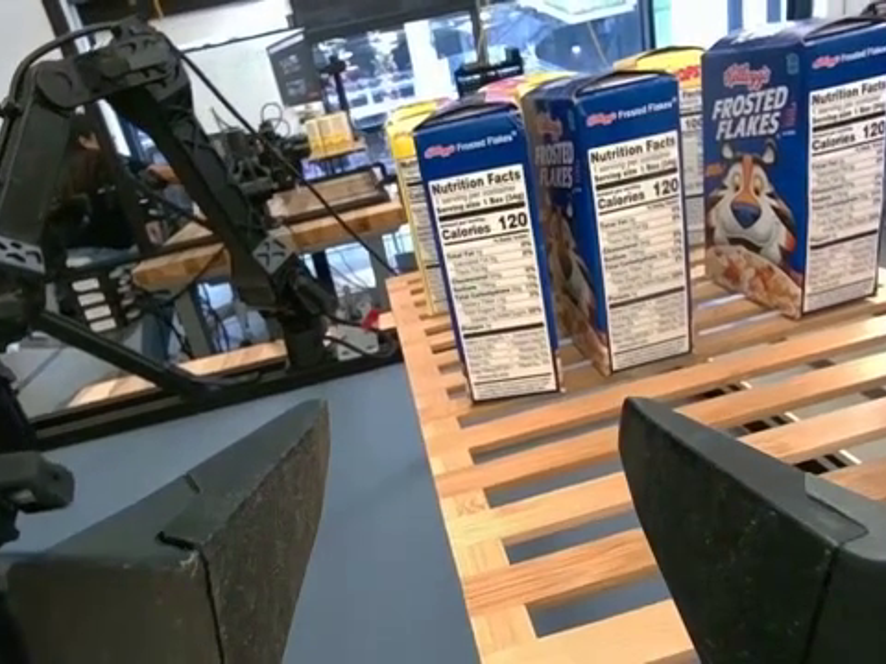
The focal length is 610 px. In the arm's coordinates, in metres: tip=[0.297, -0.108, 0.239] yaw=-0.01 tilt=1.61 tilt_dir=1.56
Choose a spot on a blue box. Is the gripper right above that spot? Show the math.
Blue box: at (602, 118)
Going straight down, the gripper lands: below the image
Error right in the image ≈ 0.063 m
Error up in the image ≈ 0.144 m
Image right, in the arm's axes = (cos(yaw), sin(yaw)) = (cos(-0.01), sin(-0.01)) = (1.000, -0.010)
Image up, in the arm's axes = (-sin(yaw), cos(yaw)) = (0.010, 1.000)
Move = error right × image right + error up × image up = 0.063 × (1.000, -0.010) + 0.144 × (0.010, 1.000) = (0.064, 0.143) m
New position = tip + move = (0.297, -0.108) + (0.064, 0.143) = (0.361, 0.035) m
Distance to move = √(0.064² + 0.143²) = 0.157 m
Lined up (within 0.02 m)? 0.157 ≥ 0.02, so no
